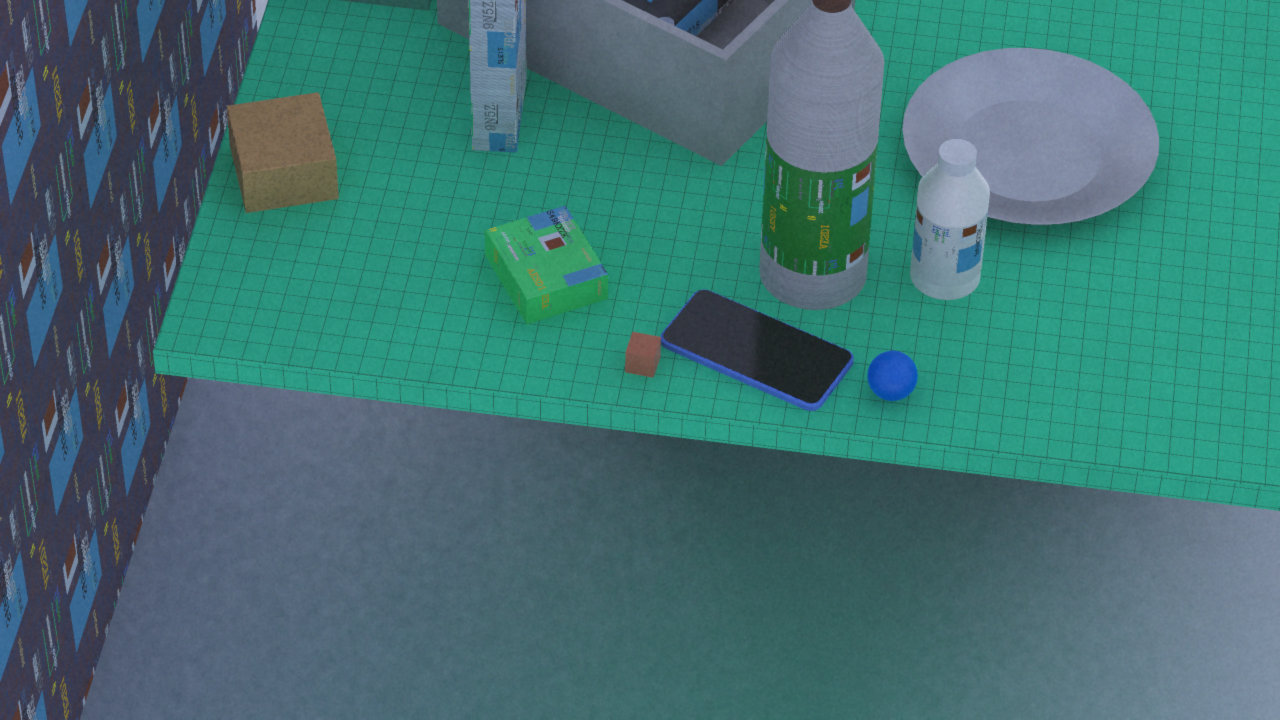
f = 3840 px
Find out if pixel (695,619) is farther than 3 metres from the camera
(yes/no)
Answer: yes
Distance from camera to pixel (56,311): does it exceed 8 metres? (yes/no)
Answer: no
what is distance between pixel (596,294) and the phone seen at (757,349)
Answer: Approximately 0.14 metres.
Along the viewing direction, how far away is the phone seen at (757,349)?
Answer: 3.06 metres.
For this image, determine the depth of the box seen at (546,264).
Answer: Roughly 3.09 metres from the viewpoint.
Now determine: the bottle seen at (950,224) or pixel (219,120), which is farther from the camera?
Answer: Pixel (219,120) lies farther out.
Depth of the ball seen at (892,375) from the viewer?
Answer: Maybe 3.01 metres.
